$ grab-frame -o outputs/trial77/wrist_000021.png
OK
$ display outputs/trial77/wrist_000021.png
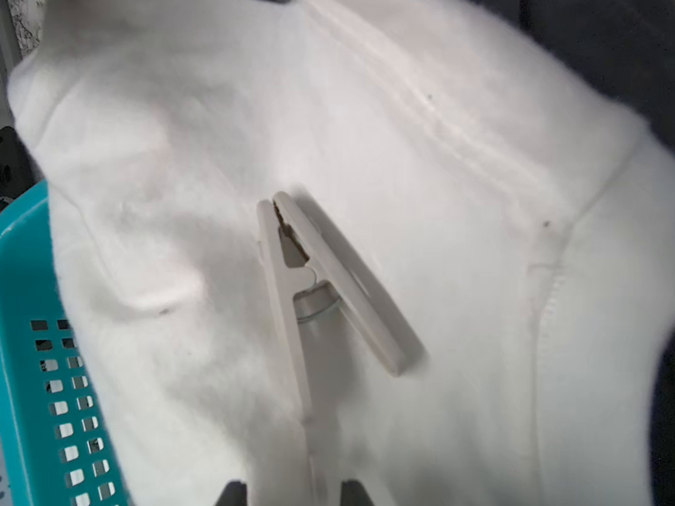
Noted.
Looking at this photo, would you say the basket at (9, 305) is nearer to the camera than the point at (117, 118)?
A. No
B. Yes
A

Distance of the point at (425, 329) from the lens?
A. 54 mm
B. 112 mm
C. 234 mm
B

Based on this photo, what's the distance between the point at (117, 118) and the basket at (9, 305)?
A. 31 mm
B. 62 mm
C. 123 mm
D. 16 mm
C

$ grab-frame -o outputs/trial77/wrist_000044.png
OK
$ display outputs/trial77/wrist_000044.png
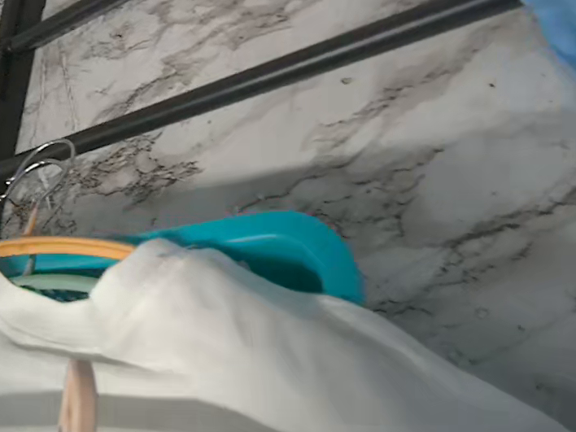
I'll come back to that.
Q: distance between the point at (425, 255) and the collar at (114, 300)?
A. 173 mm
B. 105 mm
A

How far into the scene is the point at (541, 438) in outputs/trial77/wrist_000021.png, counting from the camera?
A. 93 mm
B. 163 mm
A

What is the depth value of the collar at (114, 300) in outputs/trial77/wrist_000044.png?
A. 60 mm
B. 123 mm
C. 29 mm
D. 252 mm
D

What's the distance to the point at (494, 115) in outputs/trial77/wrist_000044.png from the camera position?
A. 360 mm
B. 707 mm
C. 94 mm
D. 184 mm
A

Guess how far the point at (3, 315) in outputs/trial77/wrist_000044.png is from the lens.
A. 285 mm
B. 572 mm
A

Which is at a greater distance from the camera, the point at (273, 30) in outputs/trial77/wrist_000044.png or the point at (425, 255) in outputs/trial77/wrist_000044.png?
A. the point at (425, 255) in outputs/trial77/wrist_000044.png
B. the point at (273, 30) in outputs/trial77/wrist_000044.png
B

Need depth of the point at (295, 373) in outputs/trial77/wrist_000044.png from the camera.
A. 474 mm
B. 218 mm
B

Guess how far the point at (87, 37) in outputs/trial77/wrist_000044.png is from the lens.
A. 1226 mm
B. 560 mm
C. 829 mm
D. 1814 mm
B

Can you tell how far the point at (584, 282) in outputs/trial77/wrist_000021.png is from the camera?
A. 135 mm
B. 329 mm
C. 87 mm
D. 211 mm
C

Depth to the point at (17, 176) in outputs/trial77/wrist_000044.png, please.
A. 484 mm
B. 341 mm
A

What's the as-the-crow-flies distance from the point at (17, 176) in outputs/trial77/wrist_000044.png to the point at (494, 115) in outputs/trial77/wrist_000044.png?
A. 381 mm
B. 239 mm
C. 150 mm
A

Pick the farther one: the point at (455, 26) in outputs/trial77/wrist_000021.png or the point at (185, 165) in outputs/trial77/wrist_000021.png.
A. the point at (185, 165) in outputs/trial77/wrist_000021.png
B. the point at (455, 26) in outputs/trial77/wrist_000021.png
A

